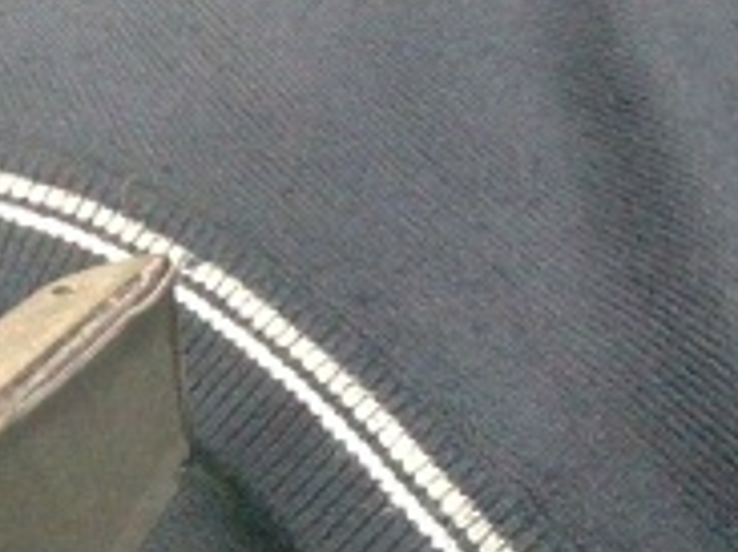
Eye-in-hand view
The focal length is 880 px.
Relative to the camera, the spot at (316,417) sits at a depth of 13 centimetres.
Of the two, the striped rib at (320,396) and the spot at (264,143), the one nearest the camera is the striped rib at (320,396).
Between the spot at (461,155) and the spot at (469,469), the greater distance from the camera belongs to the spot at (461,155).
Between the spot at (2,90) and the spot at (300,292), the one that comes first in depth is the spot at (300,292).
